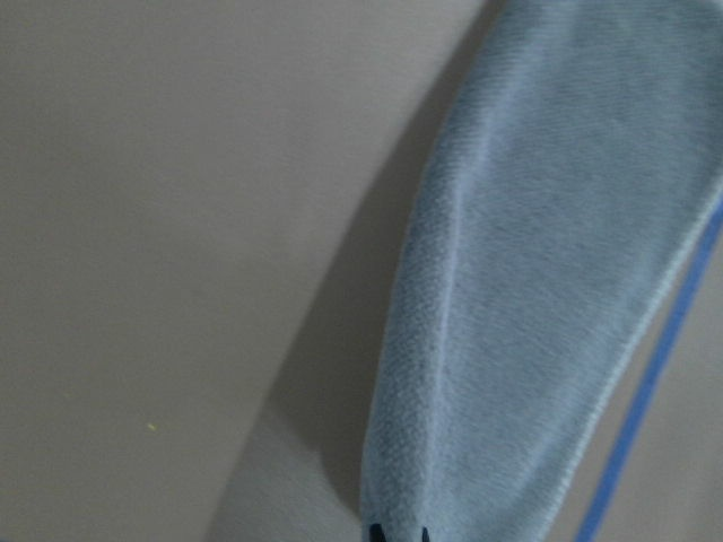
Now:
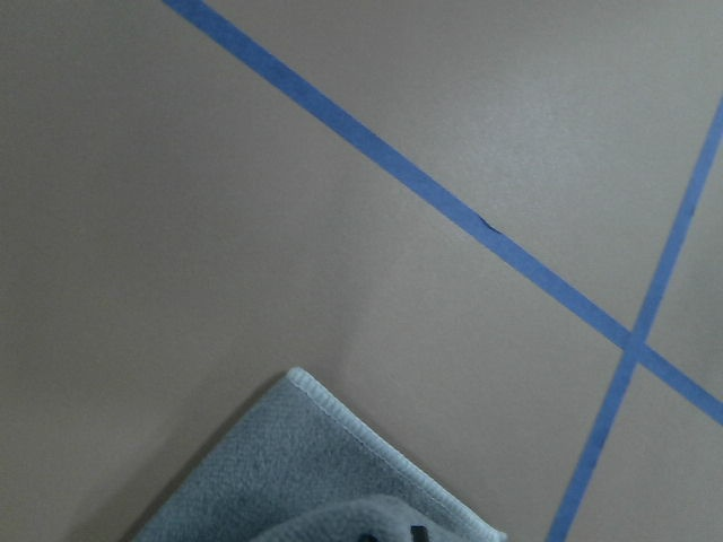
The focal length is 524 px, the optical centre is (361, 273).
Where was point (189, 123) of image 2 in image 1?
out of view
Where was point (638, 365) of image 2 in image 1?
out of view
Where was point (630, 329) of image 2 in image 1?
out of view
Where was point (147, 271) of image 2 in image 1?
out of view
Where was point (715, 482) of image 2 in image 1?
out of view
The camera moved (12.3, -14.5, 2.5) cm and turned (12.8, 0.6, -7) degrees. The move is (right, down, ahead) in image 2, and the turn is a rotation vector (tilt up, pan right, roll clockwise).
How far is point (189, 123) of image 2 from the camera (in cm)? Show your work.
Same point in image 1: out of view, so can't triangulate
Estimated depth ~ 19.5 cm
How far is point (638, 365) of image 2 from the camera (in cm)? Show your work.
Same point in image 1: out of view, so can't triangulate
Estimated depth ~ 25.5 cm
